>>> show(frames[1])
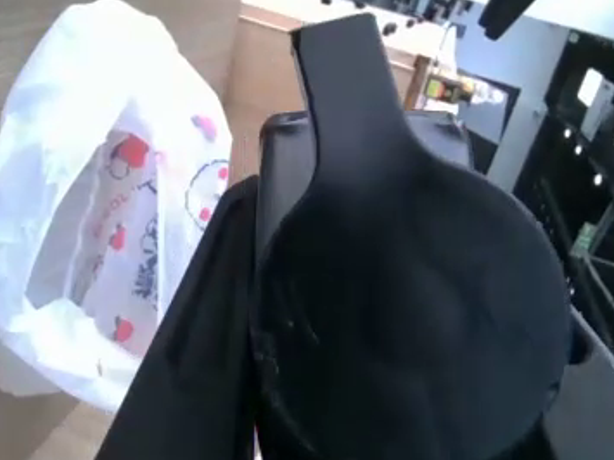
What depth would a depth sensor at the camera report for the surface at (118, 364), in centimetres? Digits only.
54.1
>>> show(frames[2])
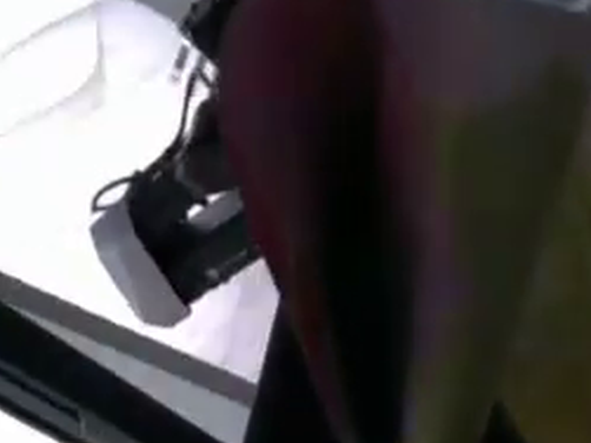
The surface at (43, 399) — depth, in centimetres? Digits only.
33.5
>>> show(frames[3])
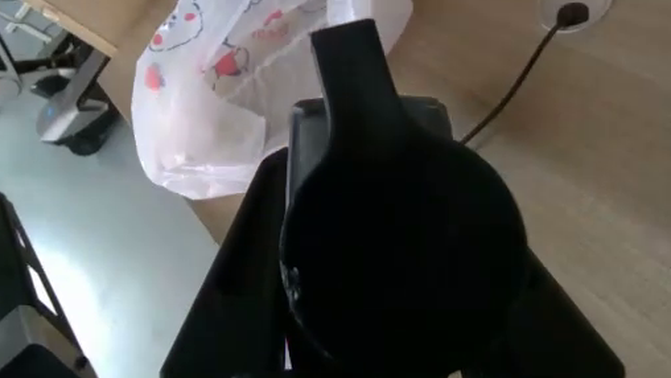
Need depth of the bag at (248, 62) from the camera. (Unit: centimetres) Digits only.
53.3
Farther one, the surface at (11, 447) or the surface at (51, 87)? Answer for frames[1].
surface at (11, 447)
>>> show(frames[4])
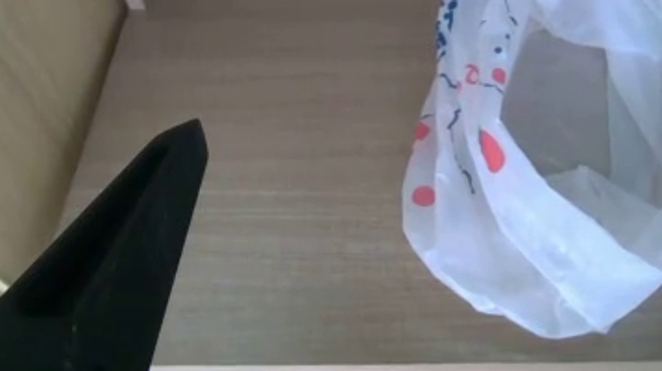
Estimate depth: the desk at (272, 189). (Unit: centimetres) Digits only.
47.1
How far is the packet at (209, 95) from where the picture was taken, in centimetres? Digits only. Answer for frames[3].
51.0
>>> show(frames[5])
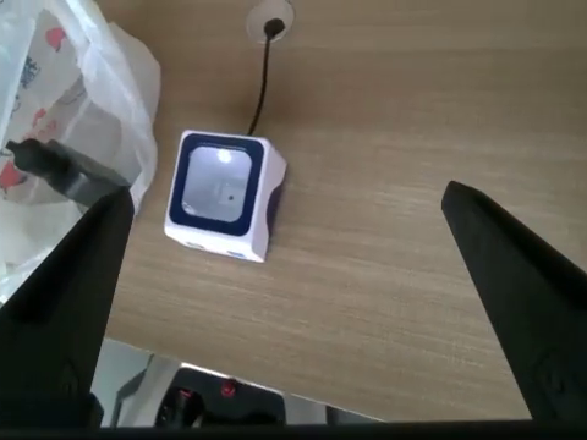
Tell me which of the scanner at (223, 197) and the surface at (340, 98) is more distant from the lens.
surface at (340, 98)
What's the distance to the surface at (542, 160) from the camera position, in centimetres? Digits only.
37.2
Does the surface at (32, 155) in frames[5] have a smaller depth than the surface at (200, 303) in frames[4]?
Yep
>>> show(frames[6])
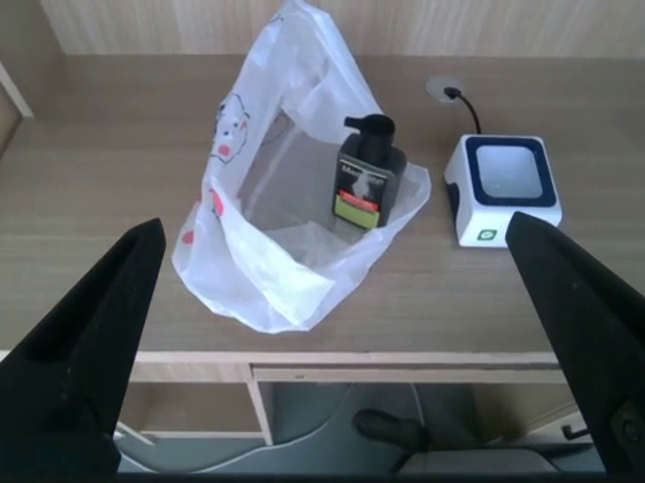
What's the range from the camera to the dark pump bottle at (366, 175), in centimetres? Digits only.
43.7
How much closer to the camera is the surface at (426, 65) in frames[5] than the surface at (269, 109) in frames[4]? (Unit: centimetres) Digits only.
10.0
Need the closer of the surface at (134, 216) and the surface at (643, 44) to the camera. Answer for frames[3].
surface at (643, 44)
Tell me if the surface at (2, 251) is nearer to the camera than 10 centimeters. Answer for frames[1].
Nope
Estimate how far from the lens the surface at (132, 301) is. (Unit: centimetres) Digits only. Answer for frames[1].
57.9
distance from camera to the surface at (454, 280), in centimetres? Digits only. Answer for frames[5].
36.6
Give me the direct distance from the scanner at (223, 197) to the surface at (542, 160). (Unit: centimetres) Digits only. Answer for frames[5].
28.5
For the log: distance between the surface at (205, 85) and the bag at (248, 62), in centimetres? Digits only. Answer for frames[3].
6.6
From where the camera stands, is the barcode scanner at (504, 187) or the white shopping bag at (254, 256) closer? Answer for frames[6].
white shopping bag
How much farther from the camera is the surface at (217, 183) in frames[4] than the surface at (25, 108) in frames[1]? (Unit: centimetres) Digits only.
10.6
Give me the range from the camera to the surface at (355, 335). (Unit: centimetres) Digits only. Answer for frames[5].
37.3
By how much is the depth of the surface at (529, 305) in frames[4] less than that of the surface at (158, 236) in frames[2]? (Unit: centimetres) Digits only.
33.4
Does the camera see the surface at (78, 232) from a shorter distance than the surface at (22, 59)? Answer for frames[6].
Yep
